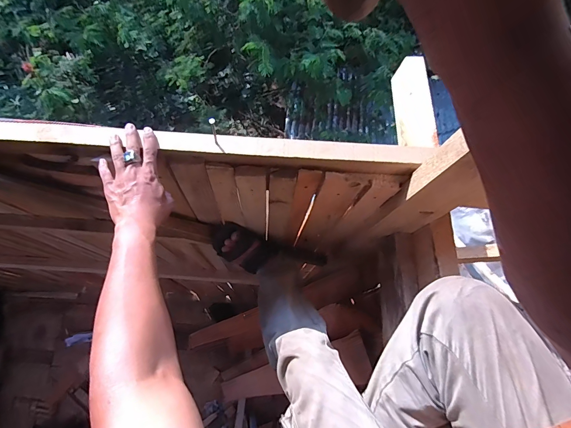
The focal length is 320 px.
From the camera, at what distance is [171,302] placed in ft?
7.491

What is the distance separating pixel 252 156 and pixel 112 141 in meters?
0.216

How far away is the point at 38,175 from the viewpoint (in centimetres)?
55.3

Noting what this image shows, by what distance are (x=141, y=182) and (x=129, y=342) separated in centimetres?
24.8

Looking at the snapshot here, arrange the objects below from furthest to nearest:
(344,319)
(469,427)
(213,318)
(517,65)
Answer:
(213,318)
(344,319)
(469,427)
(517,65)

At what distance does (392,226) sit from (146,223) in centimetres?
48.6

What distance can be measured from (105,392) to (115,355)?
1.11 inches

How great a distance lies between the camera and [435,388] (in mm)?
478

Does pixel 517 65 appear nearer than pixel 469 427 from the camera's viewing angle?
Yes

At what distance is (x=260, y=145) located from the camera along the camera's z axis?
19.96 inches

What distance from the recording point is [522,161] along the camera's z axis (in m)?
0.147

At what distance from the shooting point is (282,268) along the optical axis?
82.2 centimetres

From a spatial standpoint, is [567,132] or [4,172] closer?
[567,132]

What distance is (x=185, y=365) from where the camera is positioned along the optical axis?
7.359 ft

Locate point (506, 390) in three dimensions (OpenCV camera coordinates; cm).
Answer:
(26.3, 21.2, 41.5)

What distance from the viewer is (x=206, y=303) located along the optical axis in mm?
2452

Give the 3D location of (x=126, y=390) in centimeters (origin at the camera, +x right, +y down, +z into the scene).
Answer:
(-12.2, 13.5, 23.8)

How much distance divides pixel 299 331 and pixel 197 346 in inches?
78.60

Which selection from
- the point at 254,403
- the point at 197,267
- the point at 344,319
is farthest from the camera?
the point at 254,403

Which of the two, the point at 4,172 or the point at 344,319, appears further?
the point at 344,319

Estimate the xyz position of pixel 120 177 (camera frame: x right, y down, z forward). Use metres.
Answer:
(-0.241, -0.053, 0.450)

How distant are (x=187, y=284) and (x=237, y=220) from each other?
180.4cm

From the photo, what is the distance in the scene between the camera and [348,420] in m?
0.462
